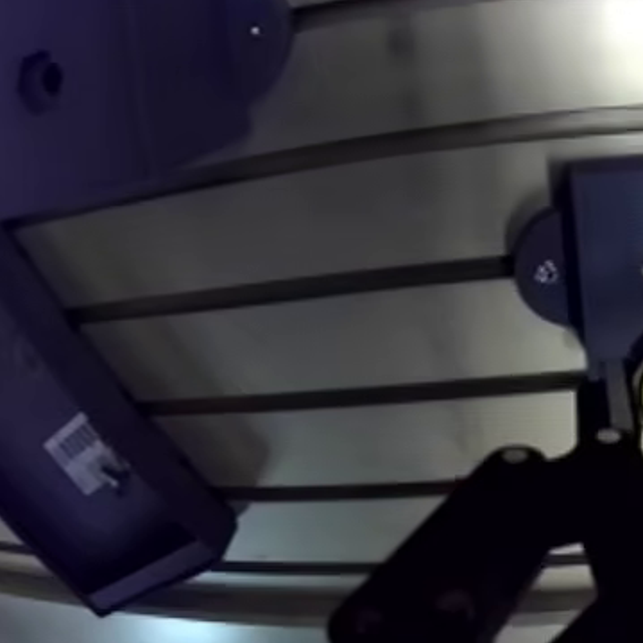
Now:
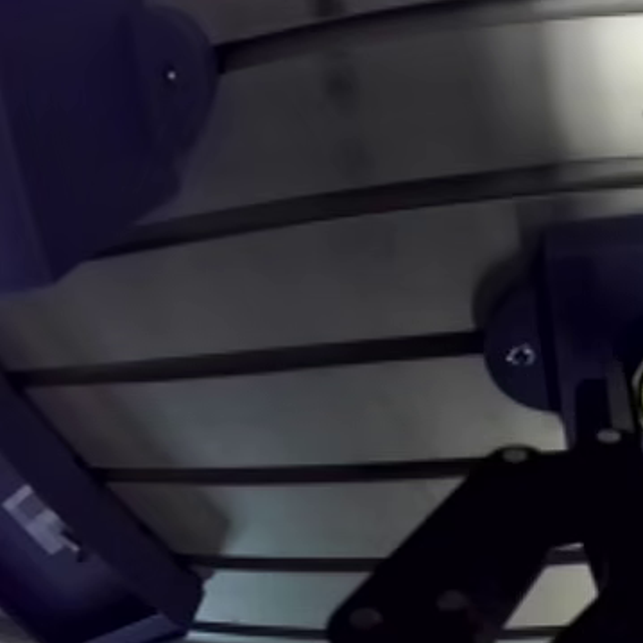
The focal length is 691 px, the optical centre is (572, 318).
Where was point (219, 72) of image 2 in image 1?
[295, 30]
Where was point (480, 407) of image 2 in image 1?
[509, 327]
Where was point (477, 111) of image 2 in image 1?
[514, 66]
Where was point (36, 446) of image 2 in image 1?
[88, 377]
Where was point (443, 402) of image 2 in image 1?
[475, 322]
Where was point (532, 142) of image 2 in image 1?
[559, 92]
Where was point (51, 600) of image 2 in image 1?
[80, 546]
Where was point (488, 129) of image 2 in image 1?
[522, 81]
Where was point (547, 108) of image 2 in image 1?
[571, 64]
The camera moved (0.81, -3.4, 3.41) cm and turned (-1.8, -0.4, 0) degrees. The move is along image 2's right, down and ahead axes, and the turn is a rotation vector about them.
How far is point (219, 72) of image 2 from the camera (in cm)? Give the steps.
Same point in image 1: (295, 30)
Lens distortion: too large to triangulate
Estimated depth ≈ 17.4 cm
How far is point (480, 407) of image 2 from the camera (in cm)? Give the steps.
Same point in image 1: (509, 327)
Lens distortion: small
Without the rotation = (509, 327) rotated by (1.8, 0.4, 0) degrees = (514, 305)
Shift in y = 305 - 407 = -102 px
Pixels from centre = 305 - 318 = -13 px
Depth = (focal length × move down - pixels from centre × move ahead) / shift = (691 × (-3.4) - (-13) × 3.41) / (-102) = (-2349.4 - (-44.33)) / (-102) = -2305.07 / (-102) = 22.6 cm
